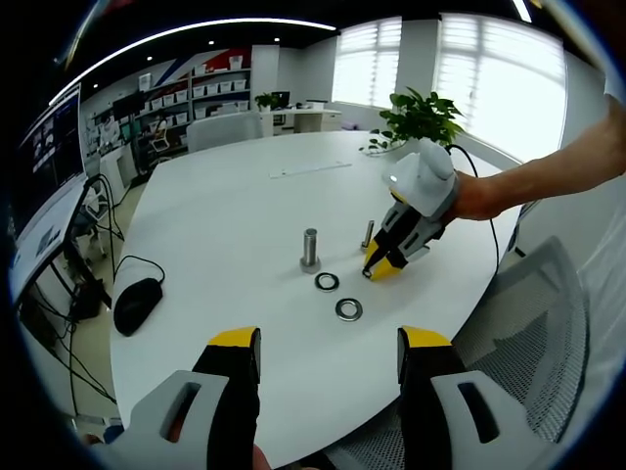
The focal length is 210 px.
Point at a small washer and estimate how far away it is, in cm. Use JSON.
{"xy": [342, 303], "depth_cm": 27.3}
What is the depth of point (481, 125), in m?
1.67
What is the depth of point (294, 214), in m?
0.43
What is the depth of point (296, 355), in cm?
21.1
